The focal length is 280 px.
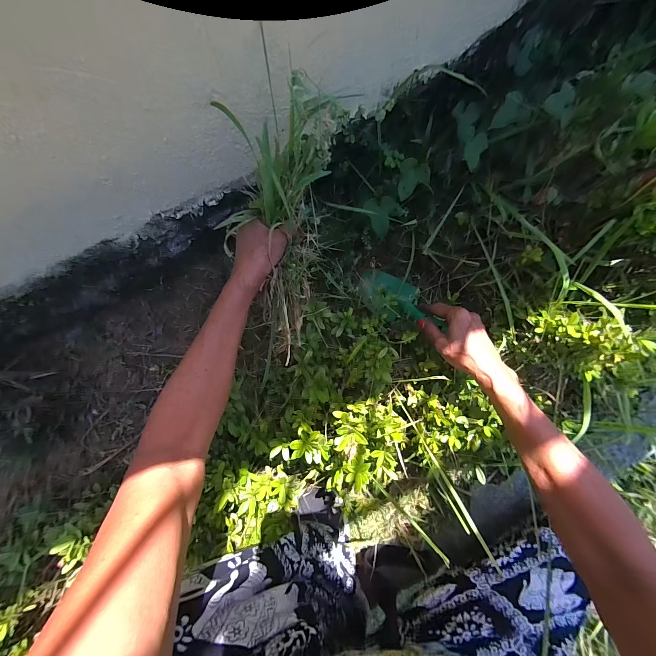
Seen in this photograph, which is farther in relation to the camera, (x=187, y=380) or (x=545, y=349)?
(x=545, y=349)

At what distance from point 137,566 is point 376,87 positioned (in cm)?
55.2

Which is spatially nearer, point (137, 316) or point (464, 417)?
point (464, 417)

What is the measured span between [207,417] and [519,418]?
0.319m

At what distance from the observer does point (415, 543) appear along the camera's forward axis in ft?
1.513

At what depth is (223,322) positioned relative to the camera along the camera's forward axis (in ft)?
0.979

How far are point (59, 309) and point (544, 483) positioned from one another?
0.707 metres

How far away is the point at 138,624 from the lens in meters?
0.149

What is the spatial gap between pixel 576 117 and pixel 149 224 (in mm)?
613

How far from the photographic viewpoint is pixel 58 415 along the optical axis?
49.4cm

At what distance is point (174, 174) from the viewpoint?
0.348 m

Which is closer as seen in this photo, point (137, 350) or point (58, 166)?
point (58, 166)

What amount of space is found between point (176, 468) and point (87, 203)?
320mm

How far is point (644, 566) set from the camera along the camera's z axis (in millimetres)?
222

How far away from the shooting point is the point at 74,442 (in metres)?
0.522

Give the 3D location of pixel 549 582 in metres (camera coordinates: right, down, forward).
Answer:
(0.284, 0.327, 0.362)

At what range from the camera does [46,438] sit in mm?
477

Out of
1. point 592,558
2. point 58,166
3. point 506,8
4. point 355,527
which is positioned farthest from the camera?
point 355,527

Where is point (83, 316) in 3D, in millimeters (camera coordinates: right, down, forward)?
(-462, -21, 533)

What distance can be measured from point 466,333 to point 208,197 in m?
0.398

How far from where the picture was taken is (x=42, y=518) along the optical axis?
42.3cm

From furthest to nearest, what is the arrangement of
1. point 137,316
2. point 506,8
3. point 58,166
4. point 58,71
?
point 137,316 > point 506,8 > point 58,166 > point 58,71

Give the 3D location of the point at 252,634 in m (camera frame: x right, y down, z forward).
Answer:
(-0.064, 0.259, 0.238)
